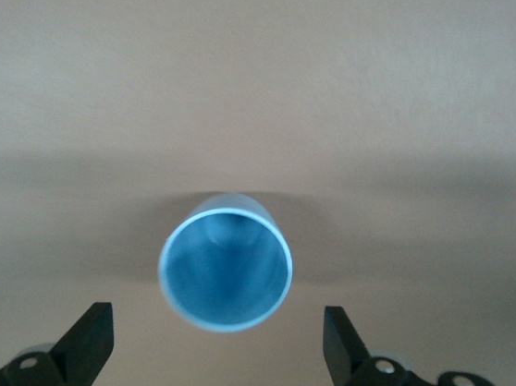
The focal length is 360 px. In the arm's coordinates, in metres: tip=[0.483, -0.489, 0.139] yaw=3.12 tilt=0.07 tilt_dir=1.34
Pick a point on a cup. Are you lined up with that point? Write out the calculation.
Cup: pixel (225, 261)
Where the gripper would land: (231, 236)
Gap right in the picture ≈ -0.005 m
Gap up in the picture ≈ -0.016 m
Picture right, in the arm's axes = (cos(yaw), sin(yaw)) = (cos(3.12), sin(3.12)) = (-1.000, 0.022)
Picture up, in the arm's axes = (-sin(yaw), cos(yaw)) = (-0.022, -1.000)
Move = gap right × picture right + gap up × picture up = -0.005 × (-1.000, 0.022) + (-0.016) × (-0.022, -1.000) = (0.005, 0.016) m
Target = tip + move = (0.483, -0.489) + (0.005, 0.016) = (0.488, -0.473) m
Distance to move = √(0.005² + 0.016²) = 0.017 m
Lined up (within 0.02 m)? 0.017 < 0.02, so yes
